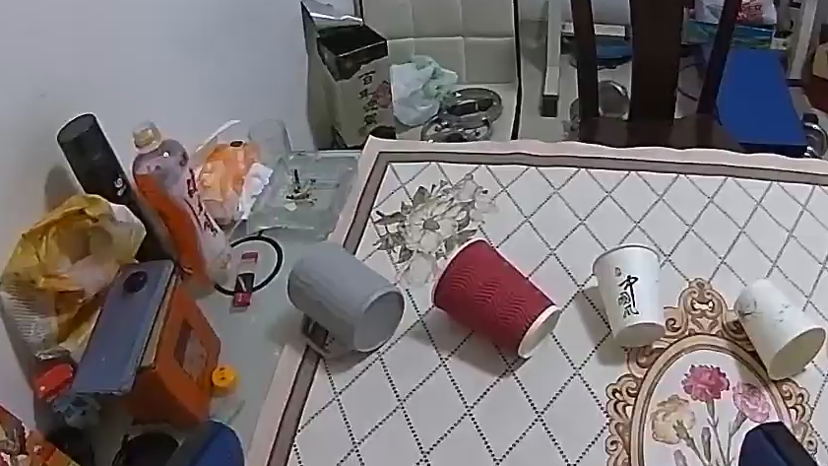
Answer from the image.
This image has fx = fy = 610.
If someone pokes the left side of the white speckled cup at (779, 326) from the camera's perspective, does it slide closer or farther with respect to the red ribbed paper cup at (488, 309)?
farther
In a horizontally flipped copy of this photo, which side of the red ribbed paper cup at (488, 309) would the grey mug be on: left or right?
right
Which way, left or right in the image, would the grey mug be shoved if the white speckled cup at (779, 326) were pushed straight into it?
left
